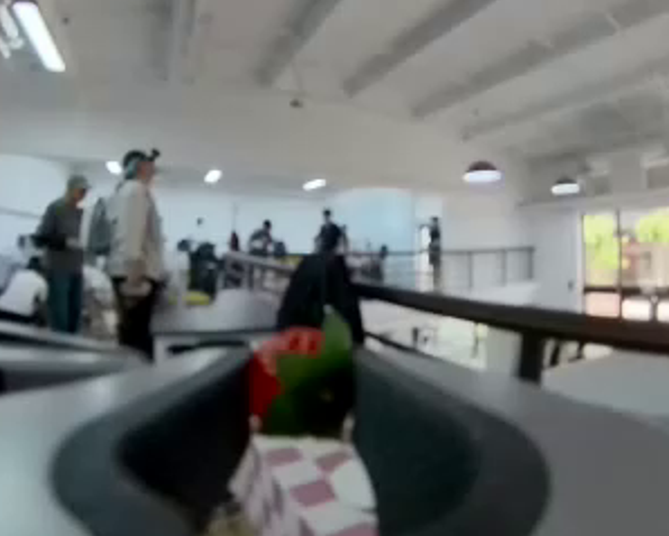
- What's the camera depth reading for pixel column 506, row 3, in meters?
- About 2.60 metres.
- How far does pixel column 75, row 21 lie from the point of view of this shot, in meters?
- About 2.42 metres.
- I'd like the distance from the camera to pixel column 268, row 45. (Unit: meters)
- About 3.48 metres.
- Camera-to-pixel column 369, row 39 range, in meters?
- About 3.50 metres.
